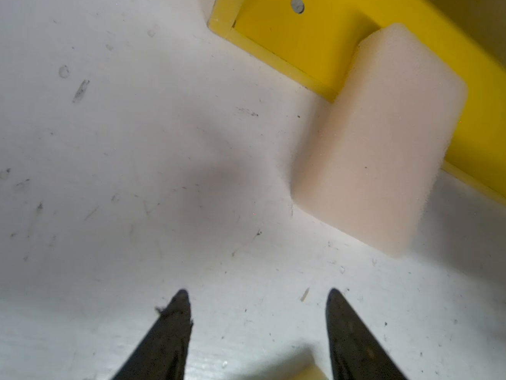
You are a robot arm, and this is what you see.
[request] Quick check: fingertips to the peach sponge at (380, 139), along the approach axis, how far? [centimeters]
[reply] 7.2 cm
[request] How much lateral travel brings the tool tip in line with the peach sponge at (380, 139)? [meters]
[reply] Right by 0.072 m
